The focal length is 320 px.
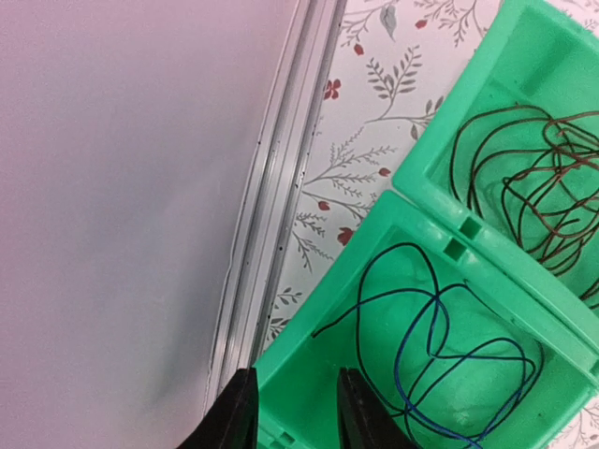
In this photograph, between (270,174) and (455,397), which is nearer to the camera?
(455,397)

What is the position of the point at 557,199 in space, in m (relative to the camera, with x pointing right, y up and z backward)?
(0.161, 0.013, -0.152)

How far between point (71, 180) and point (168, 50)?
0.286 feet

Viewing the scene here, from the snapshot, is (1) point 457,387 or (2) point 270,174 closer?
(1) point 457,387

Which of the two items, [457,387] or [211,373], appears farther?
[211,373]

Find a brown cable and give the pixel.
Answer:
(524, 182)

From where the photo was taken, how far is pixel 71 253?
12.9 cm

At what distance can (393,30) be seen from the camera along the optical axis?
0.628ft

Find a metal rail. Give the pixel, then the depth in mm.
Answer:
(272, 207), 241 mm

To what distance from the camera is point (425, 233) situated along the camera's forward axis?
111mm

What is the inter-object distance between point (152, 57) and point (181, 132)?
0.052 m

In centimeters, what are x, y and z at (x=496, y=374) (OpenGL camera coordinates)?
(12.9, -10.0, -16.1)

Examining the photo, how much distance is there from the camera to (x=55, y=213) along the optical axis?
0.117 m

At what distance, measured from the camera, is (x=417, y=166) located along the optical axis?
11.1 cm

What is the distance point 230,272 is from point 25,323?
0.186 m

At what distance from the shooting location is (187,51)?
0.165 meters

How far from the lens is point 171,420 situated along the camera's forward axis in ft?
0.793

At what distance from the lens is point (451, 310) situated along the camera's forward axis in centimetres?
17.4

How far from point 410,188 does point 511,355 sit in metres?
0.144
